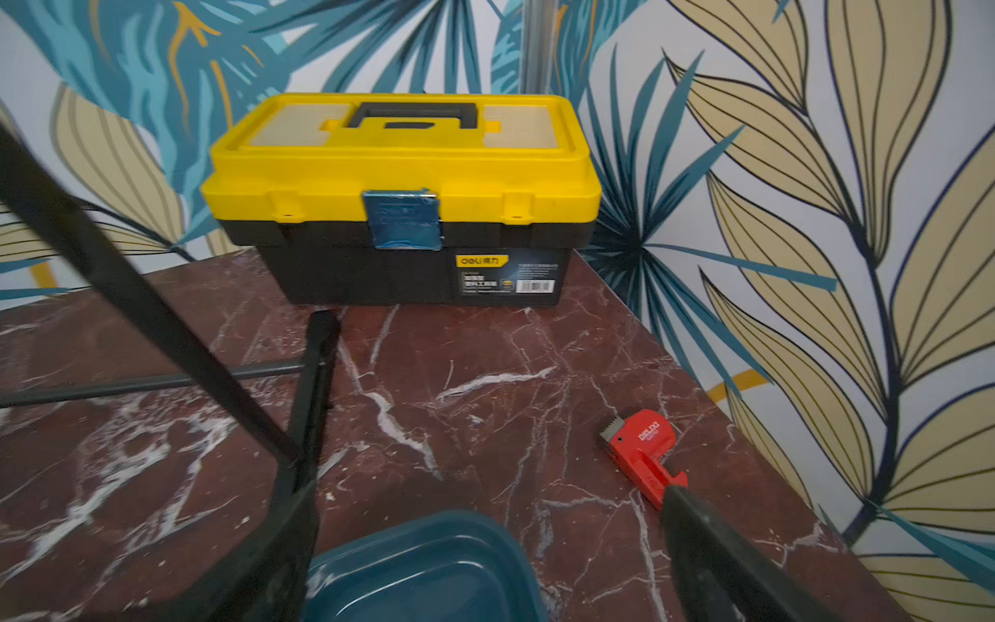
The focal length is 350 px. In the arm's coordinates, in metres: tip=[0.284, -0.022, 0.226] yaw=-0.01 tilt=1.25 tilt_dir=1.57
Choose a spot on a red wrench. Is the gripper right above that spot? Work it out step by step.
Red wrench: at (641, 458)
Where the gripper would land: (492, 612)
Gap right in the picture ≈ 0.128 m
Gap up in the picture ≈ 0.096 m
Picture right, in the arm's axes = (cos(yaw), sin(yaw)) = (cos(-0.01), sin(-0.01)) = (1.000, -0.010)
Picture up, in the arm's axes = (-sin(yaw), cos(yaw)) = (0.010, 1.000)
Move = gap right × picture right + gap up × picture up = 0.128 × (1.000, -0.010) + 0.096 × (0.010, 1.000) = (0.129, 0.095) m
Target = tip + move = (0.284, -0.022) + (0.129, 0.095) = (0.413, 0.073) m
Distance to move = √(0.129² + 0.095²) = 0.160 m
Lined up (within 0.02 m)? 0.160 ≥ 0.02, so no
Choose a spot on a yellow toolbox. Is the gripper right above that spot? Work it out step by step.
Yellow toolbox: at (402, 178)
Where the gripper would land: (492, 612)
Gap right in the picture ≈ -0.080 m
Gap up in the picture ≈ 0.257 m
Picture right, in the arm's axes = (cos(yaw), sin(yaw)) = (cos(-0.01), sin(-0.01)) = (1.000, -0.010)
Picture up, in the arm's axes = (-sin(yaw), cos(yaw)) = (0.010, 1.000)
Move = gap right × picture right + gap up × picture up = -0.080 × (1.000, -0.010) + 0.257 × (0.010, 1.000) = (-0.077, 0.258) m
Target = tip + move = (0.284, -0.022) + (-0.077, 0.258) = (0.207, 0.236) m
Distance to move = √((-0.077)² + 0.258²) = 0.269 m
Lined up (within 0.02 m)? 0.269 ≥ 0.02, so no
